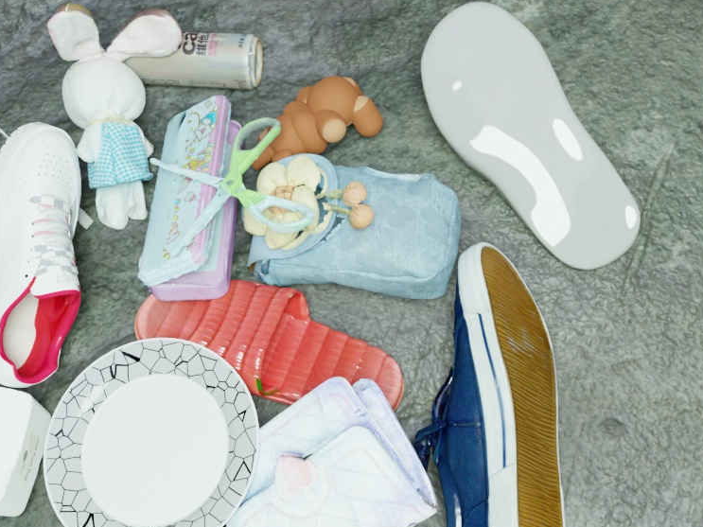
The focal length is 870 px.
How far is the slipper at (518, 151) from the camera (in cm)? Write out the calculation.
Edges: (448, 13), (602, 266)
Real size across the line of sight ≈ 27.5 cm
Size in pixels = √((602 - 448)² + (266 - 13)²) = 296 px
Distance = focal length × real size / size in pixels = 870 × 27.5 / 296 = 80.8 cm
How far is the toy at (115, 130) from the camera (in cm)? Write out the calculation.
Edges: (132, 19), (122, 229)
Real size across the line of sight ≈ 20.6 cm
Size in pixels = √((132 - 122)² + (229 - 19)²) = 210 px
Distance = focal length × real size / size in pixels = 870 × 20.6 / 210 = 85.3 cm
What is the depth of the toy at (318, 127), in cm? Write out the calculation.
Edges: (253, 163), (382, 119)
Real size across the line of sight ≈ 13.2 cm
Size in pixels = √((382 - 253)² + (163 - 119)²) = 136 px
Distance = focal length × real size / size in pixels = 870 × 13.2 / 136 = 84.4 cm
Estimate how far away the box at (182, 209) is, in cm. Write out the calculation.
Edges: (203, 100), (182, 300)
Real size across the line of sight ≈ 18.6 cm
Size in pixels = √((203 - 182)² + (300 - 100)²) = 201 px
Distance = focal length × real size / size in pixels = 870 × 18.6 / 201 = 80.5 cm
